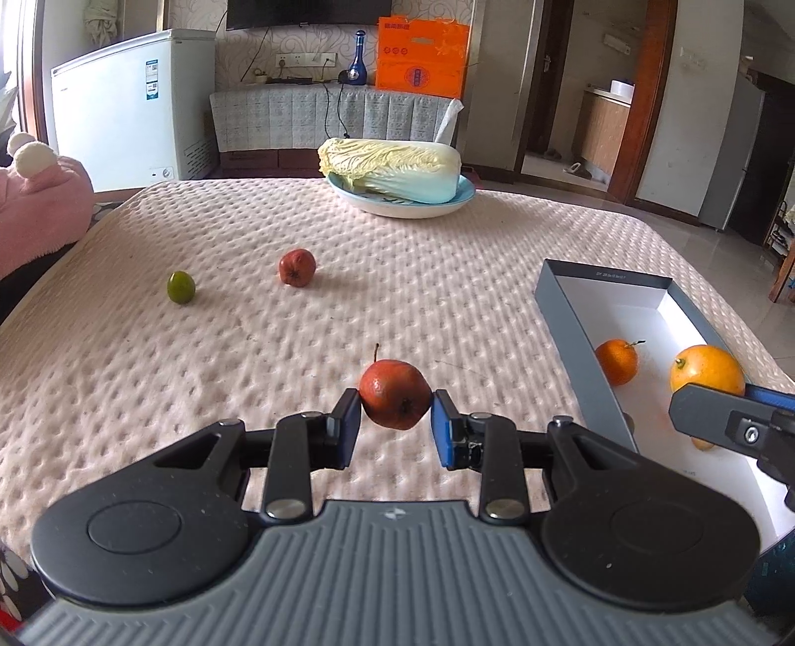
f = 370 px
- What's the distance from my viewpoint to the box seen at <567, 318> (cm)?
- Roughly 27.0 cm.
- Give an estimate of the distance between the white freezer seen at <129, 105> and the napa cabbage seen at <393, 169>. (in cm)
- Straight line: 164.5 cm.
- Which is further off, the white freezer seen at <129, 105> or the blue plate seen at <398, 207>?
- It would be the white freezer.
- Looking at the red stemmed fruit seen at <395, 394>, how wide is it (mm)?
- It measures about 30 mm.
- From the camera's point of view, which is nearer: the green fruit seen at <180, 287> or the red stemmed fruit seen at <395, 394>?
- Pretty sure it's the red stemmed fruit.
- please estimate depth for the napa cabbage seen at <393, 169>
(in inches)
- The depth is 17.8 in.
